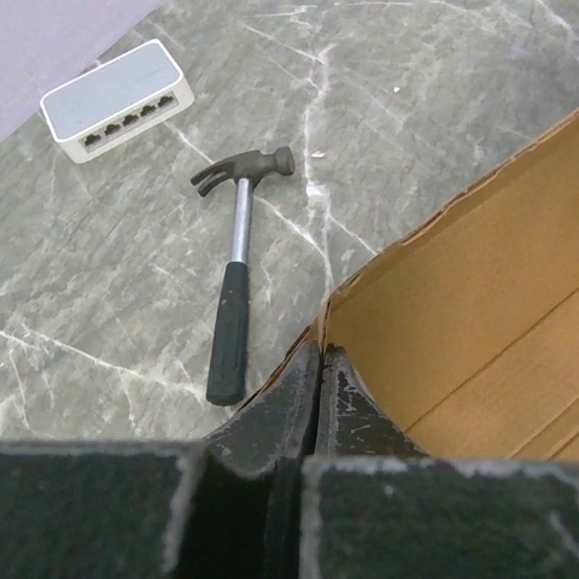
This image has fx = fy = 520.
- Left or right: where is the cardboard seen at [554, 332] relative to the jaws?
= right
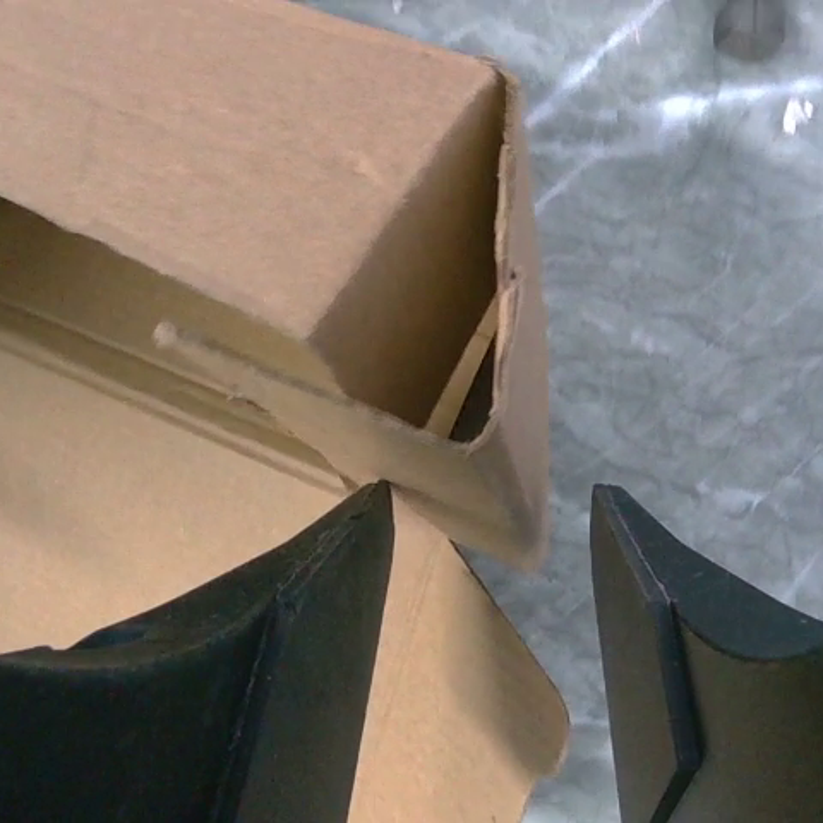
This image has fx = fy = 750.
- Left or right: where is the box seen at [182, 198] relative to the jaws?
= left
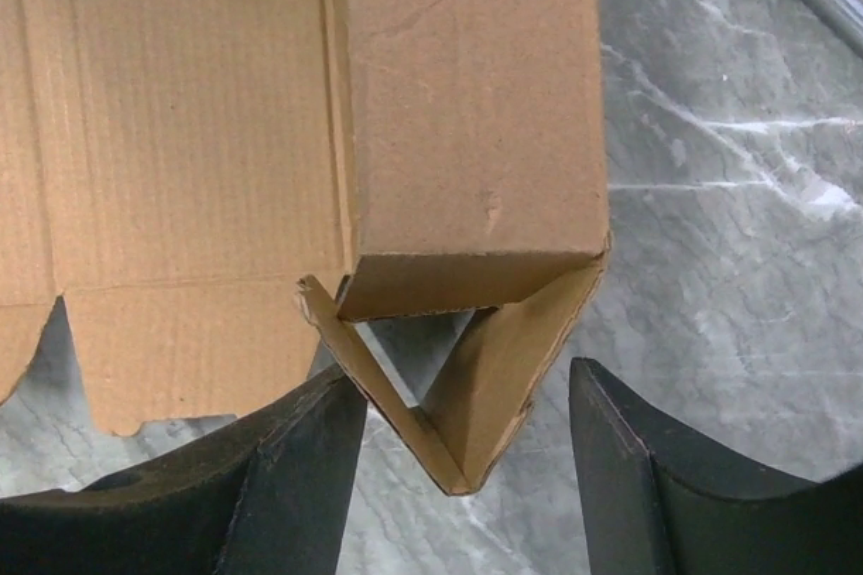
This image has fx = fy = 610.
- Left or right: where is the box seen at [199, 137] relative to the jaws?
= left
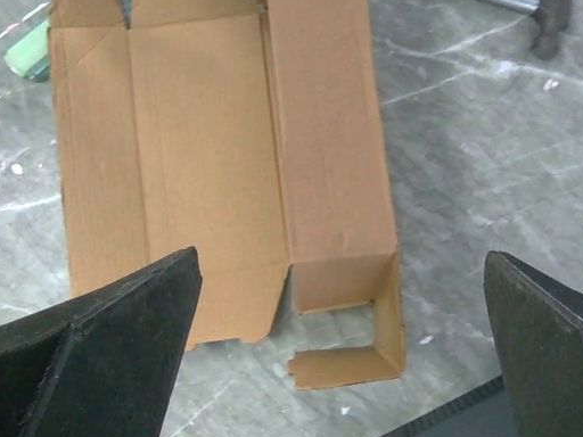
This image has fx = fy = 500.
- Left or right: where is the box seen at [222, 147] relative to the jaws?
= left
